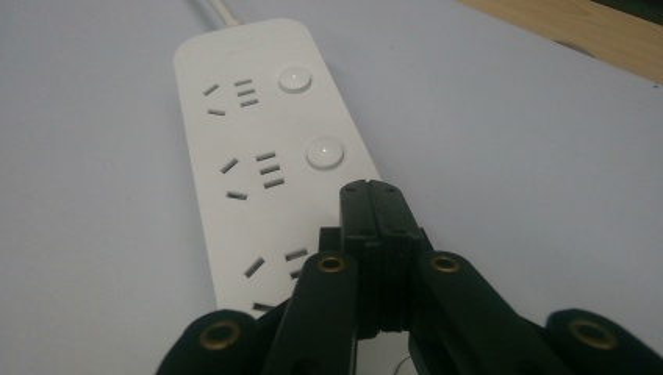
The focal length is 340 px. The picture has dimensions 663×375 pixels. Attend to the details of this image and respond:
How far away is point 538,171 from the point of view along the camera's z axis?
16.8 cm

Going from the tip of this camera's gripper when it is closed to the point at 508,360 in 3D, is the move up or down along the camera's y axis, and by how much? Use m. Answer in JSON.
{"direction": "down", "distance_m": 0.018}

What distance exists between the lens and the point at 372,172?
13.1 cm

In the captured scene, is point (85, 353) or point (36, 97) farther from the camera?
point (36, 97)

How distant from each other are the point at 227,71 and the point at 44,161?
0.104 meters

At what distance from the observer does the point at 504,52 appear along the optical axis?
21.0 cm

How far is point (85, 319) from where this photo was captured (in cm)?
13.2

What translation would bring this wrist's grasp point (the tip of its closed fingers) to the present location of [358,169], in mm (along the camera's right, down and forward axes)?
(2, -13, 19)

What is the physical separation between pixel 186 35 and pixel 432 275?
217 millimetres

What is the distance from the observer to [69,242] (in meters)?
0.147

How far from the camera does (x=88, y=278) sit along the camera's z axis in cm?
14.0

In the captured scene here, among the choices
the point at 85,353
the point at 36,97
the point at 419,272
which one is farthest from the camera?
the point at 36,97

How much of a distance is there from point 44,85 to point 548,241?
0.903 feet

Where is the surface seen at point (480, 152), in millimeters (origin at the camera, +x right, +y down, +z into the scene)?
(76, -18, 173)

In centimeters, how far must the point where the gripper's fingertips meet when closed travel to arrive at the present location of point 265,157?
4.4

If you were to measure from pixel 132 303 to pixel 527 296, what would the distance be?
0.527 feet

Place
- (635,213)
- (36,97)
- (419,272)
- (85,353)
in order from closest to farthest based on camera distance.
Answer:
(419,272) → (85,353) → (635,213) → (36,97)

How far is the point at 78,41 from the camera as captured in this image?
0.688 feet

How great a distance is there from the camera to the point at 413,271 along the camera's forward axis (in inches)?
2.74

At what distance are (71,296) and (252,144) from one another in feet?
0.315

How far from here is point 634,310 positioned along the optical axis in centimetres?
13.6

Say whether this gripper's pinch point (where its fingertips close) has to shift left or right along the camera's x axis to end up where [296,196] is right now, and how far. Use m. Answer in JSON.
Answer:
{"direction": "left", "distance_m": 0.021}

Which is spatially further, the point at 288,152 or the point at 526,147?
the point at 526,147

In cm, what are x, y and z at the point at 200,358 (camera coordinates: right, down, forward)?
(-1.9, 2.6, 5.0)

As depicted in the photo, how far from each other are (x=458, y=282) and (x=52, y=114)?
8.59 inches

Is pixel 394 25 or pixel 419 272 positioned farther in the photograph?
pixel 394 25

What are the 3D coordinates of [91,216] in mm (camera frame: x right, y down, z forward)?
(-109, 13, 154)
